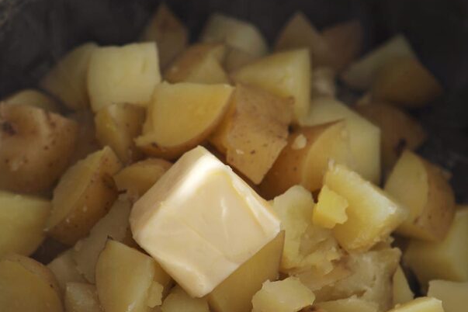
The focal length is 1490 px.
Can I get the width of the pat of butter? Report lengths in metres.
0.039 m
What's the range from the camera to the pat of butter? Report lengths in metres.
0.408 m
